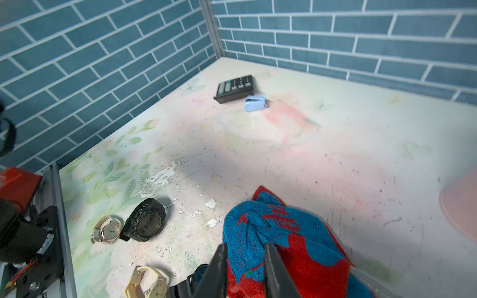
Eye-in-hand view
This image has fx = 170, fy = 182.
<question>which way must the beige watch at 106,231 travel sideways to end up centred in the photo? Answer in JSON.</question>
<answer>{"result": "right"}</answer>
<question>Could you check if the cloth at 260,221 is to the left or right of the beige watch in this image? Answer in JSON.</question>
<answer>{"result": "right"}</answer>
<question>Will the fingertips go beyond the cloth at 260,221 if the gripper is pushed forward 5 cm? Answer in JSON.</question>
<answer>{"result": false}</answer>
